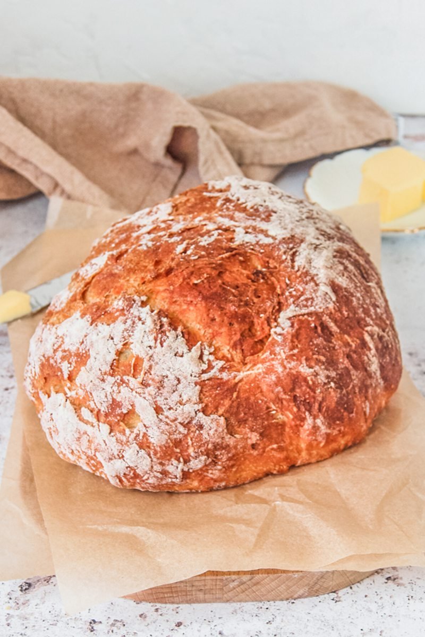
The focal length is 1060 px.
Question: need width of the round bread loaf at column 214, row 343
Answer in mm. No need to be exact. Reply in plain English.
Answer: To fit around the round bread loaf at column 214, row 343, the fingers should spread 220 mm.

Question: I'd like the distance from the camera to the round bread loaf at column 214, row 343. Answer in mm. No need to be exact. Reply in plain English.
Answer: From the lens, the round bread loaf at column 214, row 343 is about 629 mm away.

